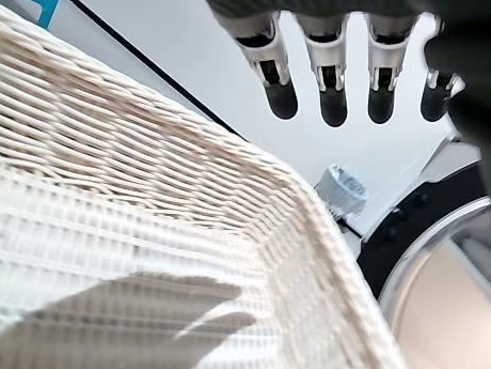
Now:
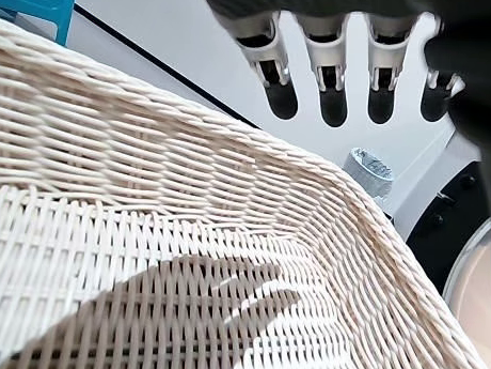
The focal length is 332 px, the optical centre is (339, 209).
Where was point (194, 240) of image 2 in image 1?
[134, 223]
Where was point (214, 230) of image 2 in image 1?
[157, 216]
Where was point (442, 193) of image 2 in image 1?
[397, 207]
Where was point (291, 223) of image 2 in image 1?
[240, 218]
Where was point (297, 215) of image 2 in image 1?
[246, 211]
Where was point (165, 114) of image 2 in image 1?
[115, 94]
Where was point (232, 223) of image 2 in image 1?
[177, 211]
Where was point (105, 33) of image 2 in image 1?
[92, 21]
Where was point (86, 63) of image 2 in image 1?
[38, 34]
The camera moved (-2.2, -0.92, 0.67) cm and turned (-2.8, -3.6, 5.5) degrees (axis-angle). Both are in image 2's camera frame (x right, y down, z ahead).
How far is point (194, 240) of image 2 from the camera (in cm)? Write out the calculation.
Same point in image 1: (134, 223)
Lens distortion: small
Corrected for the turn = (134, 223) rotated by (2.8, 3.6, -5.5) degrees = (164, 224)
Parallax in x = 164 - 194 = -30 px
Pixels from centre = 164 - 339 = -175 px
Depth = (focal length * move right - pixels from centre * move ahead) / parallax = (332 * (-2.2) - (-175) * 0.67) / (-30) = (-730.4 - (-117.25)) / (-30) = -613.15 / (-30) = 20.4 cm
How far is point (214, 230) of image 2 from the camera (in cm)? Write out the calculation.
Same point in image 1: (157, 216)
Lens distortion: small
Corrected for the turn = (157, 216) rotated by (2.8, 3.6, -5.5) degrees = (184, 216)
Parallax in x = 184 - 214 = -30 px
Pixels from centre = 184 - 339 = -155 px
Depth = (focal length * move right - pixels from centre * move ahead) / parallax = (332 * (-2.2) - (-155) * 0.67) / (-30) = (-730.4 - (-103.85)) / (-30) = -626.55 / (-30) = 20.9 cm
